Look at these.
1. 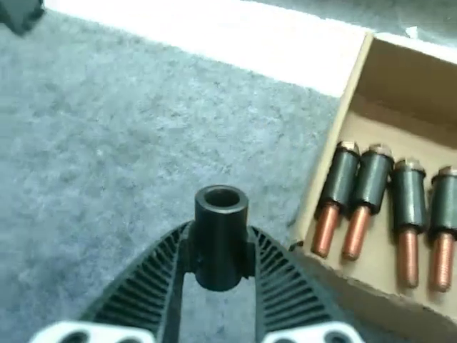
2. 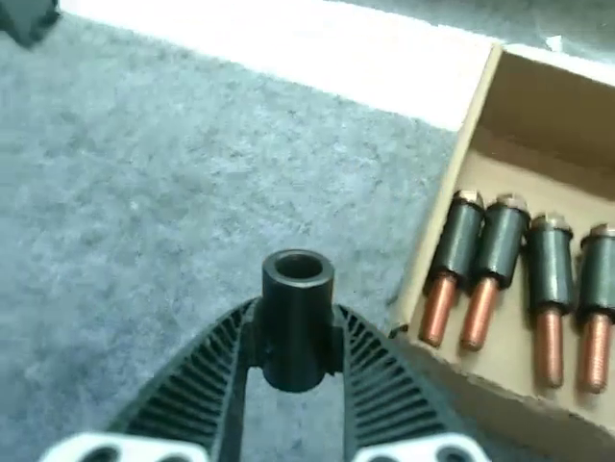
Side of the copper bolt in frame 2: right.
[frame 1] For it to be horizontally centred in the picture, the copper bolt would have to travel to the left.
